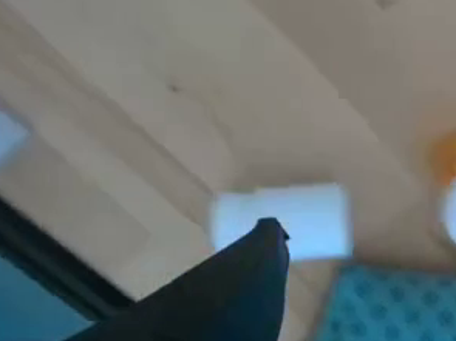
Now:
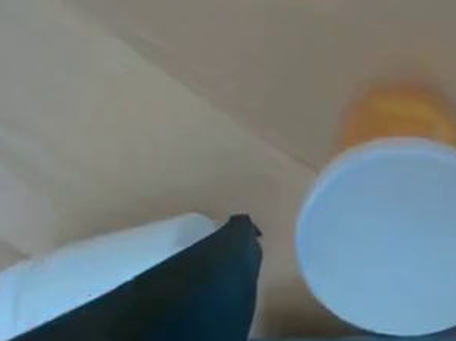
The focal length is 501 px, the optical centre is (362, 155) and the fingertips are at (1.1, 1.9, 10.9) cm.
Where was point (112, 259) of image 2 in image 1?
[299, 203]
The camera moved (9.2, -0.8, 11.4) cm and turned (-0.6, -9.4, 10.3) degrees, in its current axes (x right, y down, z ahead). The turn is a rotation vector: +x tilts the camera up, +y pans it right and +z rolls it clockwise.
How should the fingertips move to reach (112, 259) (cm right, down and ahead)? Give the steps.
Match in image 1: (299, 203)
Lens distortion: small
Corrected for the turn = (299, 203) rotated by (0.6, 9.4, -10.3) degrees = (390, 201)
Disparity in x = 390 - 112 = 278 px
Pixels from centre = 390 - 362 = 28 px
Depth = (focal length * move right - pixels from centre * move ahead) / disparity = (501 * 9.2 - 28 * 11.4) / 278 = (4609.2 - 319.2) / 278 = 4290 / 278 = 15.4 cm
Right of the camera: about -7.8 cm
Down from the camera: about 3.3 cm
Offset = (right, down, depth) - fingertips = (-7.8, 3.3, 15.4) - (1.1, 1.9, 10.9) = (-8.9, 1.4, 4.5) cm
Between the fingers? no
